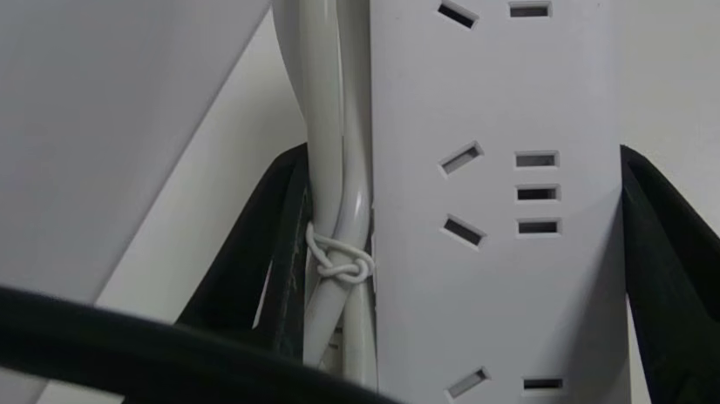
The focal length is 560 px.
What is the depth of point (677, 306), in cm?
8.4
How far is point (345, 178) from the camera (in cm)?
10.9
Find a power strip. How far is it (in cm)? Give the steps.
Pixel: (502, 324)
Edges: (374, 168), (619, 160)
Span in the image = sqrt((619 - 374)^2 + (168 - 160)^2) = 245 px
Actual span ≈ 4.6 cm
Distance from the camera = focal length * actual span / span in the image = 560 * 4.6 / 245 = 10.5 cm
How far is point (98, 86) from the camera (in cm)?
22.5
